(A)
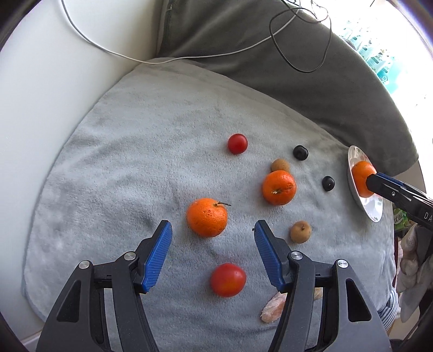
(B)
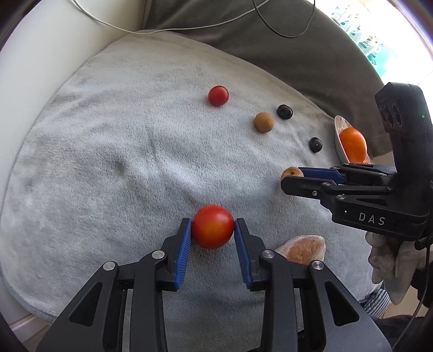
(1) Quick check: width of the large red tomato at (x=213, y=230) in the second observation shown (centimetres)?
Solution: 3.0 cm.
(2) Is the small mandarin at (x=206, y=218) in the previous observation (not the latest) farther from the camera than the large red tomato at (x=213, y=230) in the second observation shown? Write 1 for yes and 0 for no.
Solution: 1
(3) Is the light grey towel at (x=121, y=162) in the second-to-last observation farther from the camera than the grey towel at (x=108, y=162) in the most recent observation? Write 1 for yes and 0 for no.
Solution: 1
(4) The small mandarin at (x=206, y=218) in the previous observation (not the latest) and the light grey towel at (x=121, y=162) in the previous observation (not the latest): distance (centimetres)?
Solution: 11.1 cm.
